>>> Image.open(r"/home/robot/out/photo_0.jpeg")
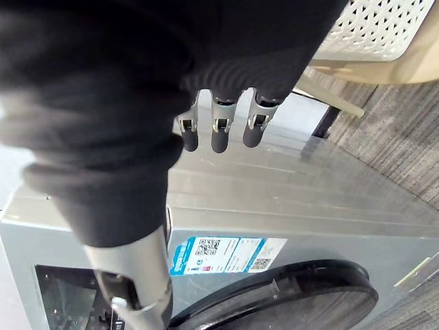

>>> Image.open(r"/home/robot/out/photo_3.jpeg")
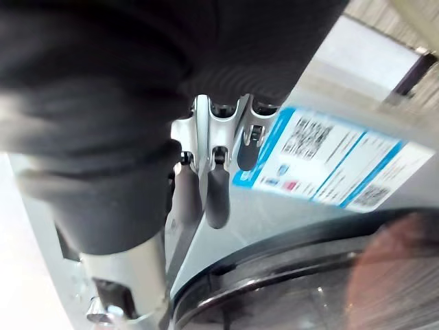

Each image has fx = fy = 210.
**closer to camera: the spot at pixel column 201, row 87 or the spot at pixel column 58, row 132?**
spot at pixel column 58, row 132

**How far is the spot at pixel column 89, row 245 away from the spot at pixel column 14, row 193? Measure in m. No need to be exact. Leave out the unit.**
0.15

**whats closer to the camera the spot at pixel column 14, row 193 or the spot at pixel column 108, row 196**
spot at pixel column 108, row 196

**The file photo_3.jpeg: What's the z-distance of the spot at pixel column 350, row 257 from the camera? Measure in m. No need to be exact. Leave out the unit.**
0.16

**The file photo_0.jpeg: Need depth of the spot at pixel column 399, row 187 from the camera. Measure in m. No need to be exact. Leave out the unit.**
0.50

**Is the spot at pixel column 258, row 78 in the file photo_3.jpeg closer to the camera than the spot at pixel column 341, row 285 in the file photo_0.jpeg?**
Yes

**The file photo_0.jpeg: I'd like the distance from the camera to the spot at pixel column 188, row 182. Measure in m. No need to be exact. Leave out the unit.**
0.27

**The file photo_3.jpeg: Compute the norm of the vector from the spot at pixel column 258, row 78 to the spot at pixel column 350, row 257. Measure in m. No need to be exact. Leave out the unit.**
0.15

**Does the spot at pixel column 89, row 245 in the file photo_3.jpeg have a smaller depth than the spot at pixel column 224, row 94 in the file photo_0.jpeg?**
Yes

